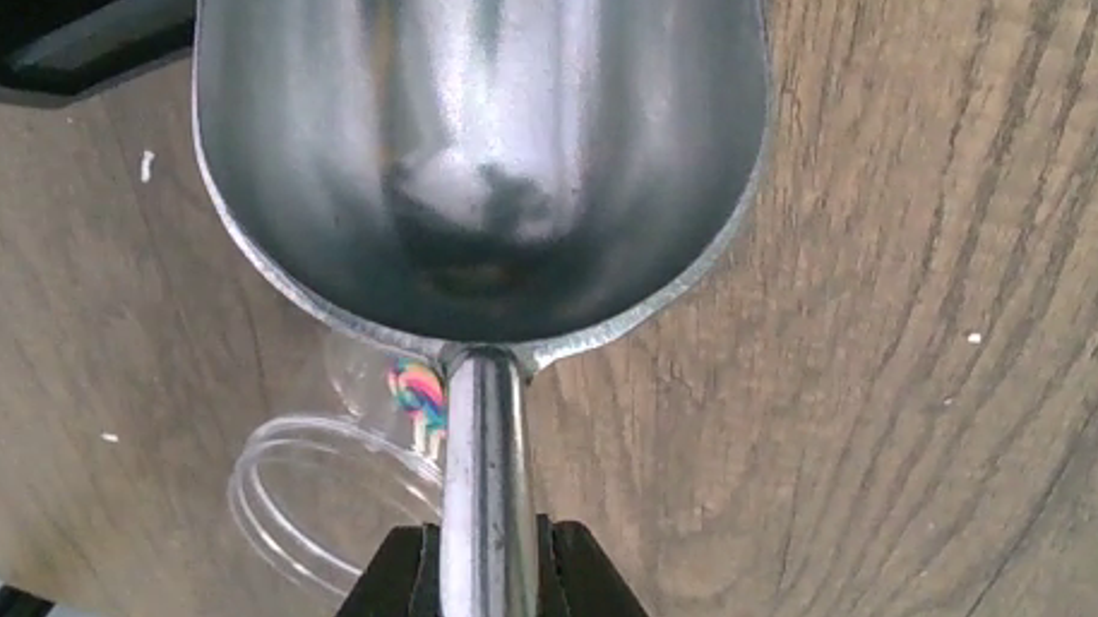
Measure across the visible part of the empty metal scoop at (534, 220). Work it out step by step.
True size ≈ 4.8 cm
Edges: (224, 220), (736, 220)
Size in pixels = 736 - 224 = 512 px
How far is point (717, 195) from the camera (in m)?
0.089
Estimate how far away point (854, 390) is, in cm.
26.2
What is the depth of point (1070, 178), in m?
0.203
